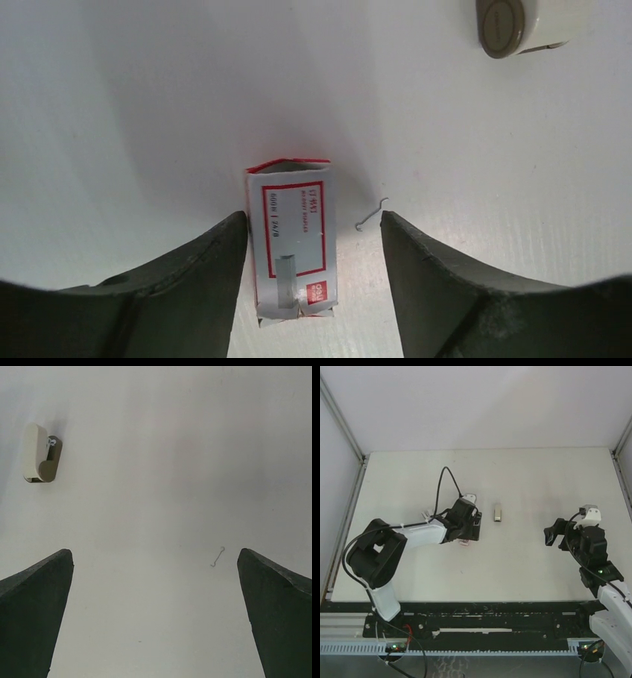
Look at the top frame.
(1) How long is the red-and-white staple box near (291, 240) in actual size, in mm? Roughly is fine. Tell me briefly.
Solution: 71 mm or so.
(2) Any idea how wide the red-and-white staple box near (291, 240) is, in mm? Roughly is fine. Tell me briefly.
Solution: Probably around 36 mm.
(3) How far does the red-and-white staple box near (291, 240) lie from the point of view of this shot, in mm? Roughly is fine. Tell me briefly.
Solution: Its depth is about 137 mm.
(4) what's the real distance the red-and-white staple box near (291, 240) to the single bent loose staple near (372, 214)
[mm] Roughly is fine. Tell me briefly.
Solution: 44 mm
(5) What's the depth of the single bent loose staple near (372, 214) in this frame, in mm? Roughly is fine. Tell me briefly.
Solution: Depth: 158 mm.
